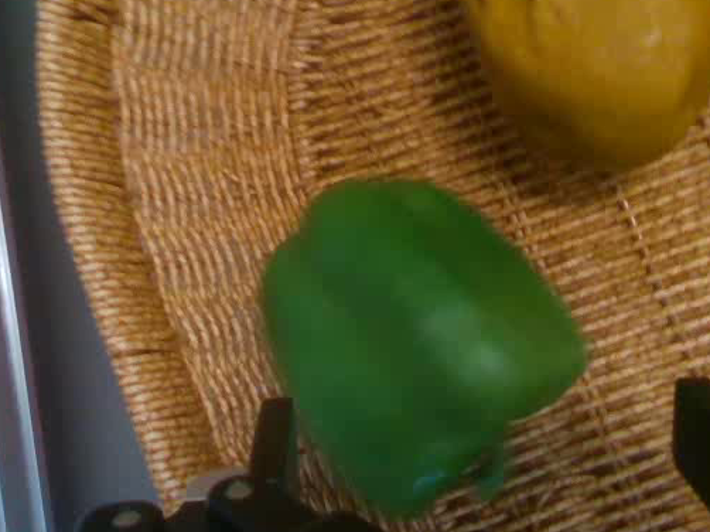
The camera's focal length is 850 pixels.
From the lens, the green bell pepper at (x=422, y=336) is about 20.9 cm away.
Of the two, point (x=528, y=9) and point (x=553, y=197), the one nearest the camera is point (x=528, y=9).
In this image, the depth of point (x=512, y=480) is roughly 25.7 cm.
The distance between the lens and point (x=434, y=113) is 26.3 cm.
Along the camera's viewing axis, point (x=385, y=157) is 26.8 cm out.
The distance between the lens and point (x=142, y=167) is 26.2 cm.
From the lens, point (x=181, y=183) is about 26.5 cm away.
